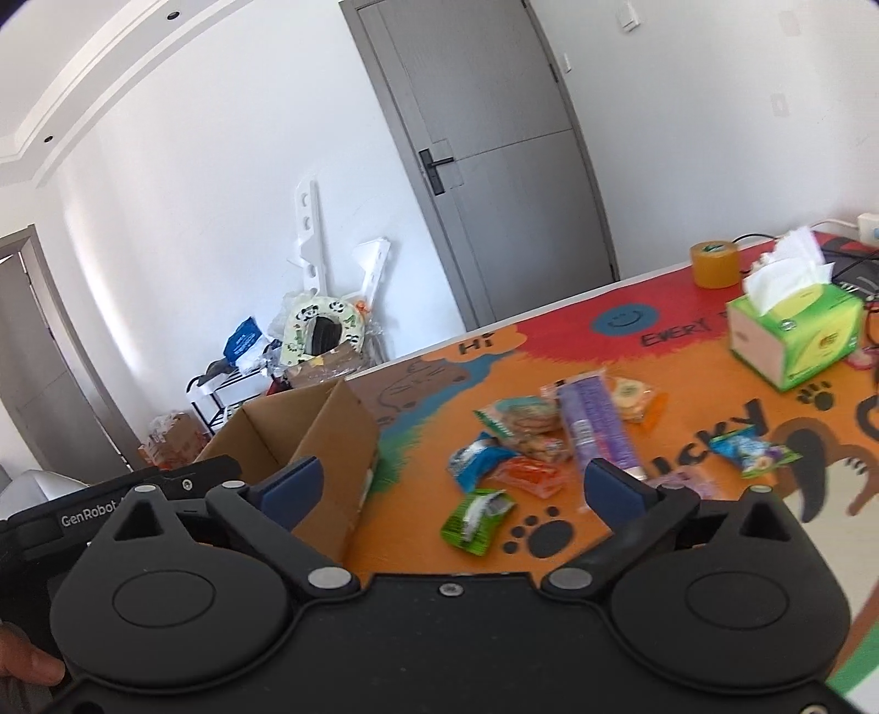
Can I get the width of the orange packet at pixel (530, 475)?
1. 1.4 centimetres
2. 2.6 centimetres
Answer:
2
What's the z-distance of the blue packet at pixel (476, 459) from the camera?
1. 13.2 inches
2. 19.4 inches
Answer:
1
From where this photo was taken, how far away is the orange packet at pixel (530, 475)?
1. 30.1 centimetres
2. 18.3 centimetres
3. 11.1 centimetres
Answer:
1
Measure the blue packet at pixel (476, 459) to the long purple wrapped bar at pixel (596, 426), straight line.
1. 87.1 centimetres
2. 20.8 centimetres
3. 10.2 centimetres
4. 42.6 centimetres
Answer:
3
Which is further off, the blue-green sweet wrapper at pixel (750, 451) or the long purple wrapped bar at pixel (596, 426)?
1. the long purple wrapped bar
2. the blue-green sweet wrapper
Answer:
1
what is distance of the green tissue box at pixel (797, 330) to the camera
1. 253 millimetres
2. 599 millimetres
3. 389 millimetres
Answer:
1
